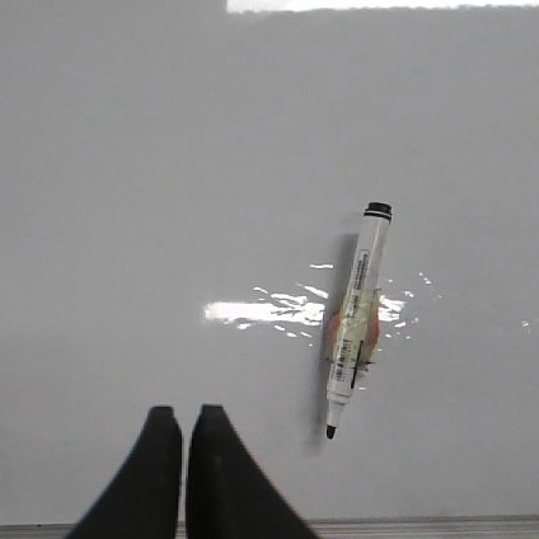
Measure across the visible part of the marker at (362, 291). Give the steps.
Actual size: about 13.5 cm
Edges: (333, 435), (381, 203)
Size in the image = sqrt((381 - 333)^2 + (435 - 203)^2) = 237 px
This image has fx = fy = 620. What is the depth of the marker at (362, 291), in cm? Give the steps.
Distance from the camera = focal length * actual size / size in the image = 620 * 13.5 / 237 = 35.3 cm
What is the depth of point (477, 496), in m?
0.37
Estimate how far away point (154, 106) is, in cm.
39.2
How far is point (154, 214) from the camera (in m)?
0.38
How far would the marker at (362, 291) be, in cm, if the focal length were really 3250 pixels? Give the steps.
Distance from the camera = focal length * actual size / size in the image = 3250 * 13.5 / 237 = 185.1 cm
